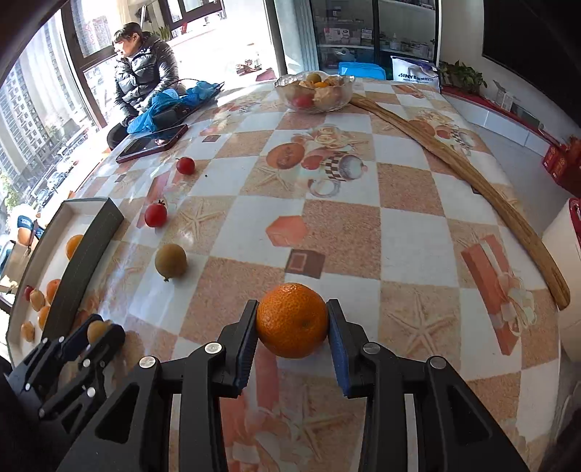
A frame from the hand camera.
Of the two, the spot at [290, 304] and the spot at [259, 67], which one is farther back?
(1) the spot at [290, 304]
(2) the spot at [259, 67]
2
Which is closest to the camera between the spot at [441, 140] and the long wooden stick at [472, 181]?
(1) the spot at [441, 140]
(2) the long wooden stick at [472, 181]
2
Now determine: the spot at [159, 207] or the orange at [292, 319], which is farther from the camera?
(1) the orange at [292, 319]
(2) the spot at [159, 207]
2
The spot at [306, 207]: less than 0.11 m from camera?
(1) Yes
(2) No
2
Relative to the camera, is the spot at [271, 346] nearer than the spot at [231, 170]?
(1) No
(2) Yes
2
